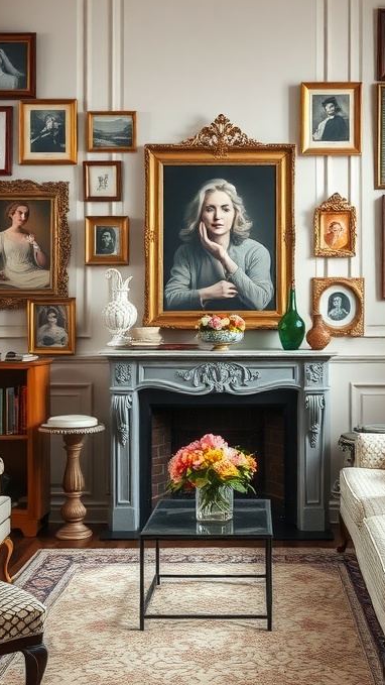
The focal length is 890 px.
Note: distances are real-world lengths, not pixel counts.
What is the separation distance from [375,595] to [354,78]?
366cm

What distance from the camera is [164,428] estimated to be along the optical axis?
594 cm

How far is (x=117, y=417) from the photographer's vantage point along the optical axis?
220 inches

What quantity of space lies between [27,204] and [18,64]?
3.10 feet

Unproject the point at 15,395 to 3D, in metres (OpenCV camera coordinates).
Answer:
(-1.11, 0.33, 5.66)

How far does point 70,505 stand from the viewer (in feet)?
18.7

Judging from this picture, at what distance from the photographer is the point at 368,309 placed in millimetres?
5910

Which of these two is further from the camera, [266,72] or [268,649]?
[266,72]

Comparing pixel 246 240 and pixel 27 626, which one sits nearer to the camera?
pixel 27 626

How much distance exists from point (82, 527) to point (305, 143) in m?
2.87

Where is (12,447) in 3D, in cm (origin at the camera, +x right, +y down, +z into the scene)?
(-120, 70, 603)

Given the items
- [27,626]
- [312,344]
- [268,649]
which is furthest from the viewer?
[312,344]

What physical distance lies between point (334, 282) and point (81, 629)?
285cm

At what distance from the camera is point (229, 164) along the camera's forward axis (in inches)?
232

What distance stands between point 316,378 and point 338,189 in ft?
4.32

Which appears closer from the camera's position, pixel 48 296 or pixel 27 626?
pixel 27 626

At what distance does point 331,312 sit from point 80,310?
1683 millimetres

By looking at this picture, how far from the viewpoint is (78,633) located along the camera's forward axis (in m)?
3.99

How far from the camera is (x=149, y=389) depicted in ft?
18.6

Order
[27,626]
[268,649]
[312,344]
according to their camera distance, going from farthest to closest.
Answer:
[312,344], [268,649], [27,626]

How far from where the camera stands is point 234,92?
231 inches

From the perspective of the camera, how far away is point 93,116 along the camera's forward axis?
19.3 ft

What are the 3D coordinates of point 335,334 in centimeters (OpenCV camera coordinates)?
(95, -5, 590)
